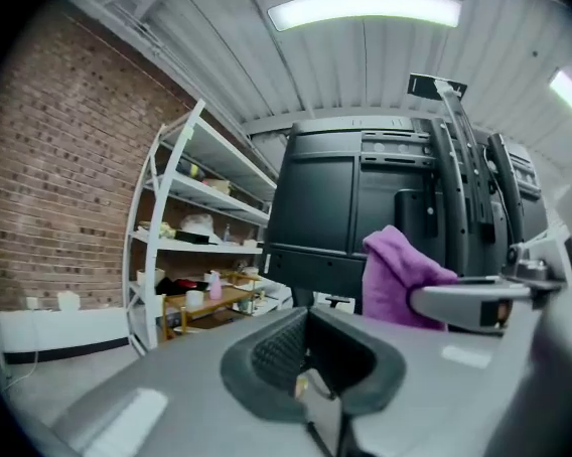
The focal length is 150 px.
In this image, the depth of the spot at pixel x=281, y=156 is roughly 7.9 feet.
From the camera's viewpoint, the closer of the spot at pixel x=208, y=231 and the spot at pixel x=234, y=184 is the spot at pixel x=208, y=231.
In this image, the depth of the spot at pixel x=197, y=120 is roughly 2.8 feet.
Relative to the camera, the spot at pixel x=424, y=179 sits at a depth of 1.0 feet.
Relative to the camera, the spot at pixel x=359, y=134 sits at a depth of 1.5 feet.
The depth of the spot at pixel x=234, y=277 is 4.8 feet.
